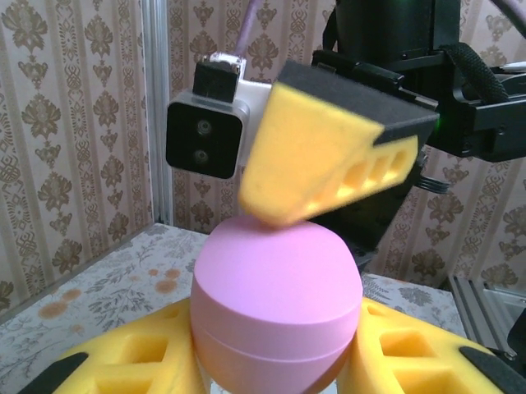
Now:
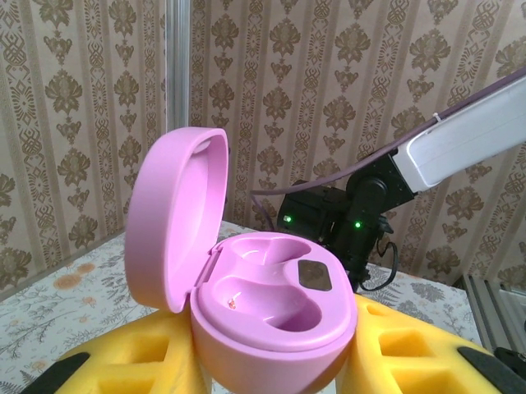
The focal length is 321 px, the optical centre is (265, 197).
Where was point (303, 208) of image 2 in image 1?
hidden
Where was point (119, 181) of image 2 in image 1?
[103, 202]
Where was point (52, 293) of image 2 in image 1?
[37, 323]
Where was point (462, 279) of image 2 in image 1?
[447, 281]
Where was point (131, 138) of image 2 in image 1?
[112, 158]
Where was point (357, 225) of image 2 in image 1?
moved
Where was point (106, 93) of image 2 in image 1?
[85, 115]
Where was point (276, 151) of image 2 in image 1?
hidden
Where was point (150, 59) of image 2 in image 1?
[129, 78]
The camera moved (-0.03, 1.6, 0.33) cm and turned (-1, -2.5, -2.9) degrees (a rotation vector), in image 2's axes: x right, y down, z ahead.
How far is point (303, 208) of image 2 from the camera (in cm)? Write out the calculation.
Same point in image 1: hidden, so can't triangulate
Estimated depth: about 41.1 cm
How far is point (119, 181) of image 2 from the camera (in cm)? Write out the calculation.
Same point in image 1: (103, 202)
Lens distortion: small
Without the rotation = (103, 202) rotated by (1, 2.5, 2.9) degrees = (120, 189)
Disparity in y = 189 - 181 = 8 px, too small to triangulate
Estimated depth: about 70.8 cm
